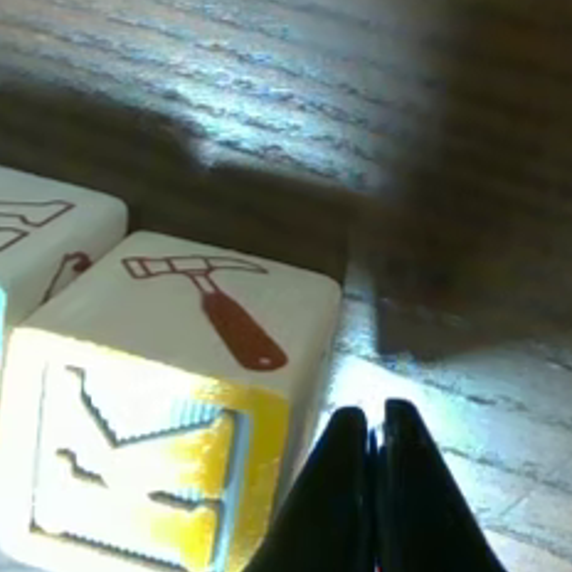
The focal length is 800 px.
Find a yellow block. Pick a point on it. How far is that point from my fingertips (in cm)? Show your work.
Where the fingertips would meet: at (358, 473), depth: about 9.5 cm
Yellow block: at (161, 417), depth: about 7.8 cm
Ahead = object depth - fingertip depth = 7.8 - 9.5 = -1.7 cm
Right of the fingertips: about -1.9 cm
Down from the fingertips: about -1.1 cm
Distance = sqrt(ahead^2 + right^2 + down^2) = sqrt((-1.7)^2 + (-1.9)^2 + (-1.1)^2) = 2.8 cm
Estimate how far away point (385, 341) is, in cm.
10.6
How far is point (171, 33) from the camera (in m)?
0.099
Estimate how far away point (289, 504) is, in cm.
7.1
